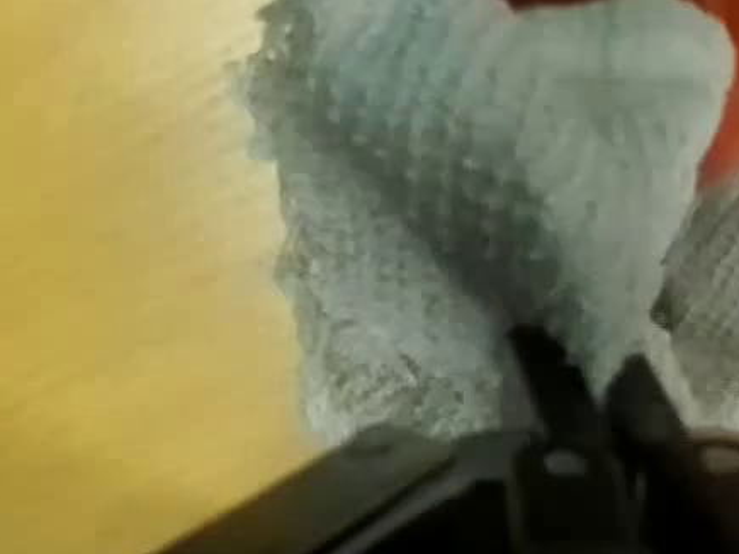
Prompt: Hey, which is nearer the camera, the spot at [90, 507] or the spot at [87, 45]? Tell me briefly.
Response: the spot at [87, 45]

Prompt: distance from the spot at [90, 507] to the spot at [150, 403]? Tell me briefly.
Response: Approximately 1.7 in.

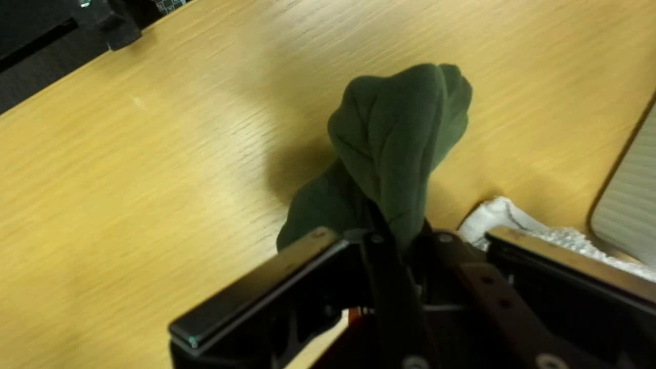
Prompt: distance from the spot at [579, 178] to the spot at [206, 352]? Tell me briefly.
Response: Approximately 10.0 in.

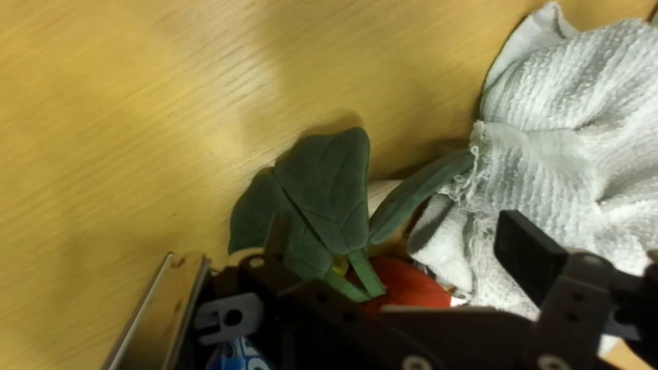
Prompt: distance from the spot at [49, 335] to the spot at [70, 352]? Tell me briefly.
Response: Approximately 0.8 in.

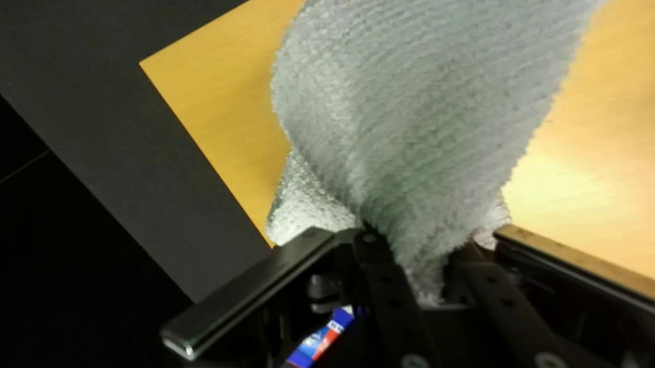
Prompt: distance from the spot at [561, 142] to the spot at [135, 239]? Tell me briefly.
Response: Approximately 85.6 in.

